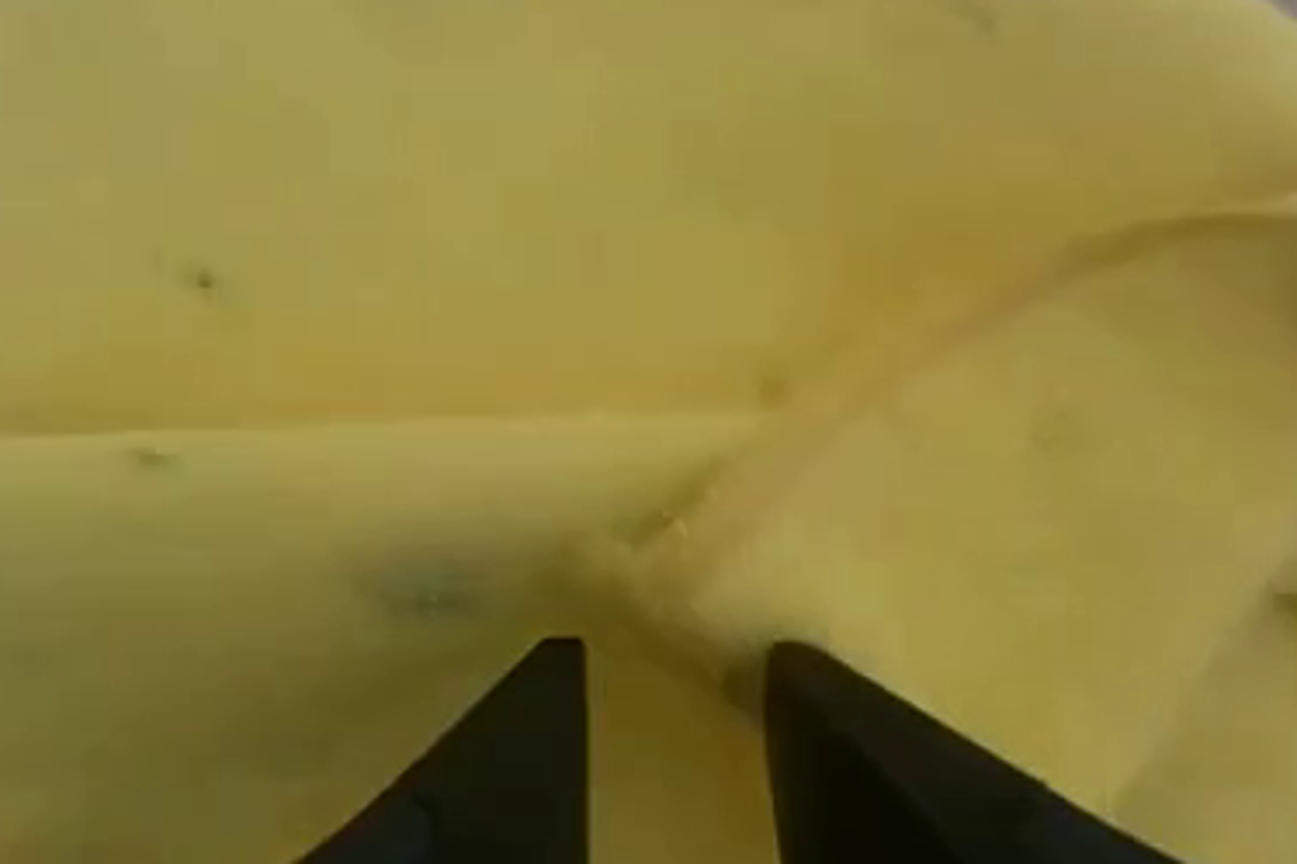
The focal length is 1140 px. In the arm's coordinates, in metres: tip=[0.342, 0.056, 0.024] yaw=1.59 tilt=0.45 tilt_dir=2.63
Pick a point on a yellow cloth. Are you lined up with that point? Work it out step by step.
Yellow cloth: pixel (171, 314)
Spot straight below the gripper: (589, 687)
Gap right in the picture ≈ -0.047 m
Gap up in the picture ≈ 0.042 m
Picture right, in the arm's axes = (cos(yaw), sin(yaw)) = (cos(1.59), sin(1.59)) = (-0.019, 1.000)
Picture up, in the arm's axes = (-sin(yaw), cos(yaw)) = (-1.000, -0.019)
Move = gap right × picture right + gap up × picture up = -0.047 × (-0.019, 1.000) + 0.042 × (-1.000, -0.019) = (-0.041, -0.048) m
New position = tip + move = (0.342, 0.056) + (-0.041, -0.048) = (0.301, 0.008) m
Length of the move = √((-0.041)² + (-0.048)²) = 0.063 m
Lined up (within 0.02 m)? 0.063 ≥ 0.02, so no
